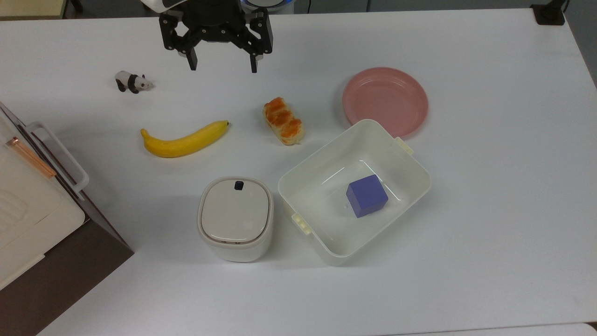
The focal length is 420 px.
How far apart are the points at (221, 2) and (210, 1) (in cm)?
1.4
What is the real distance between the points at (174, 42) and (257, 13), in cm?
12.7
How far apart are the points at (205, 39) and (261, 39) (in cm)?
7.8
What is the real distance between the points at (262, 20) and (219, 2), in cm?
7.3
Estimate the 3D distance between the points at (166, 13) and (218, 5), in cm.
9.6
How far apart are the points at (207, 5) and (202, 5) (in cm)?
0.5
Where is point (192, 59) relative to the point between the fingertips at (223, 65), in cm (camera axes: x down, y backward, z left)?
-0.5, 1.7, 4.3
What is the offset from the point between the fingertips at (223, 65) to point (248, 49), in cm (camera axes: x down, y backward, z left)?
-1.0, 5.0, -4.4
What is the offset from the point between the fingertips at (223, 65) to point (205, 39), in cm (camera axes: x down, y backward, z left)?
-2.0, 6.4, 1.4
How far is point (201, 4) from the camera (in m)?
0.489
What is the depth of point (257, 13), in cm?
55.3
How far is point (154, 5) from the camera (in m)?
0.436
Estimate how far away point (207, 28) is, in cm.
55.2
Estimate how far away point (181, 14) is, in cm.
55.0
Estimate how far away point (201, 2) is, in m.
0.485
